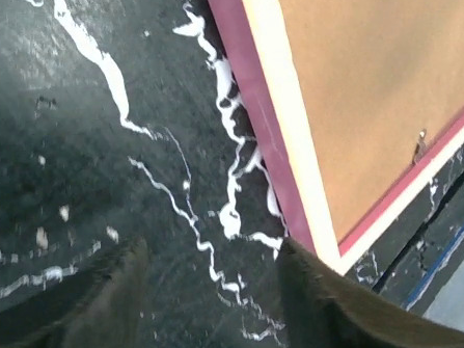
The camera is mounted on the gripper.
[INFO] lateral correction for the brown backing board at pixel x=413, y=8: right
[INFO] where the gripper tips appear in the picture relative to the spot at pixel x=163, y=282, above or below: above
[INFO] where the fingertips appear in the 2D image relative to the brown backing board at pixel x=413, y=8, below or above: below
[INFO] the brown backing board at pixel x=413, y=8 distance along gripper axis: 14.4 centimeters
